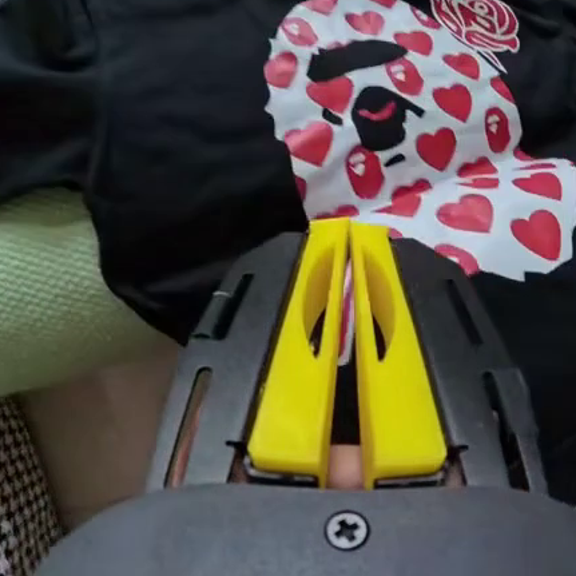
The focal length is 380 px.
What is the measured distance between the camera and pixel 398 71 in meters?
0.286

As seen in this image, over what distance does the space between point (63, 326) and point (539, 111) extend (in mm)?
483

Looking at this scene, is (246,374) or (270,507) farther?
(246,374)

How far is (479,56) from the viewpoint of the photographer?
295 millimetres

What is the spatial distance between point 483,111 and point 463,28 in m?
0.110

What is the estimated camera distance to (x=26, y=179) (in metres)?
0.246

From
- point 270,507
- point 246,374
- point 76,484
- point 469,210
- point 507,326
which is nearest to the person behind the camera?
point 270,507

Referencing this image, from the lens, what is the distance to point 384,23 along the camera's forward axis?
0.298 m

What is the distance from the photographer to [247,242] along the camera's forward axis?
0.929 feet

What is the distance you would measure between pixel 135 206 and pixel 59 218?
7.0 centimetres

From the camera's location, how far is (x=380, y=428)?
0.228 feet

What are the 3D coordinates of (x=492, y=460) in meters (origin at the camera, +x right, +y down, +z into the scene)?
(0.037, 0.034, 0.060)

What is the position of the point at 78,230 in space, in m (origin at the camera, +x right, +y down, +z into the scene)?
(-0.165, -0.040, 0.271)

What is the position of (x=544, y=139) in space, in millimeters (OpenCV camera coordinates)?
(255, -147, 298)

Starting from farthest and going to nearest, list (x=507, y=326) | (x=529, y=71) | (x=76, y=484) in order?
(x=76, y=484), (x=529, y=71), (x=507, y=326)

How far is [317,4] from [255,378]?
362 millimetres

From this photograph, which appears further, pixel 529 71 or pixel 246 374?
pixel 529 71

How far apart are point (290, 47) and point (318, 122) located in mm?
81

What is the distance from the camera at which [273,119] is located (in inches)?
11.03

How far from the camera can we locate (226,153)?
27.7 cm

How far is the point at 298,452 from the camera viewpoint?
0.067 metres

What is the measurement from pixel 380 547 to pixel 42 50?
1.247 ft
